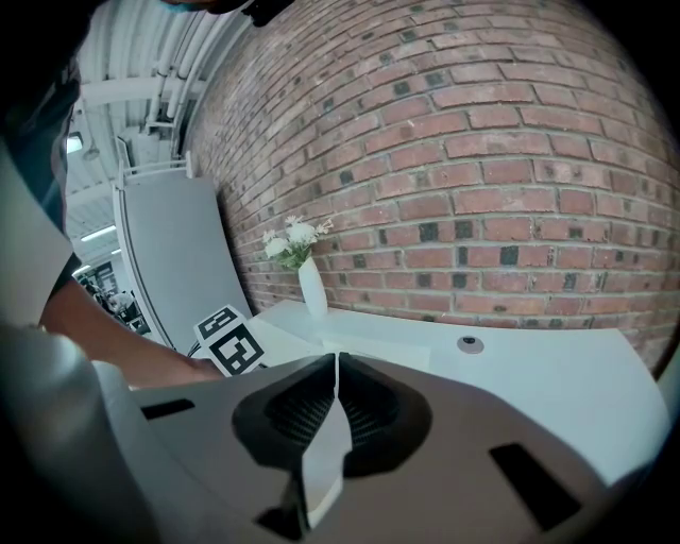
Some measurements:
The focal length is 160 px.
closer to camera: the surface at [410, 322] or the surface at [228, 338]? Going with the surface at [228, 338].
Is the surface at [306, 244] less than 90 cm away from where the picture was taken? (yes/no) yes
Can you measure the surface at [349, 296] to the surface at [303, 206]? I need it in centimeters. Roughly 33.6 cm.
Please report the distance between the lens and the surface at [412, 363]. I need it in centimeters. Around 26.8 cm.
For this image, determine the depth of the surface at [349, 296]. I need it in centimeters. The depth is 52.5 cm.
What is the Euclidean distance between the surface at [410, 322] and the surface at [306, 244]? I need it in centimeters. Roughly 35.7 cm in a straight line.
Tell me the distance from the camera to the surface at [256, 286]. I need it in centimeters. 89.3 cm, roughly.
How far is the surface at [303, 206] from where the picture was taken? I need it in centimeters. About 50.0 cm from the camera.
